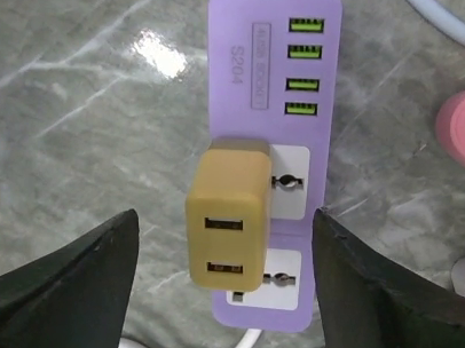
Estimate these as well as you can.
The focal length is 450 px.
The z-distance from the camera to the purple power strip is 162 millimeters.
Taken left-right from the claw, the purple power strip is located 8 millimeters right.
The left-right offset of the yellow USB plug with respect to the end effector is 2 millimeters right.
